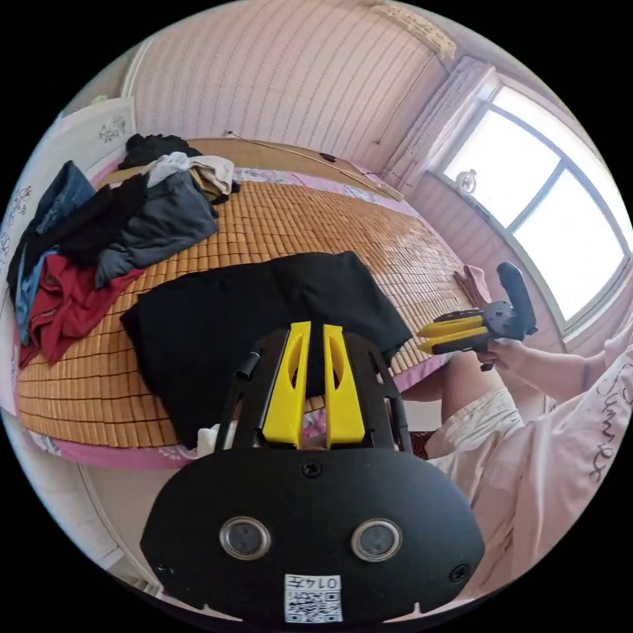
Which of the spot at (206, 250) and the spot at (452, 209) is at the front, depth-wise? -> the spot at (206, 250)
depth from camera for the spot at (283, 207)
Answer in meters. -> 0.603 meters
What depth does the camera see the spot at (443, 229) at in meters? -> 1.580 meters
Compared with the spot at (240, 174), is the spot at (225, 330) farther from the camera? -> no
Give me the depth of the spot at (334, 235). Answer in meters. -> 0.615 meters
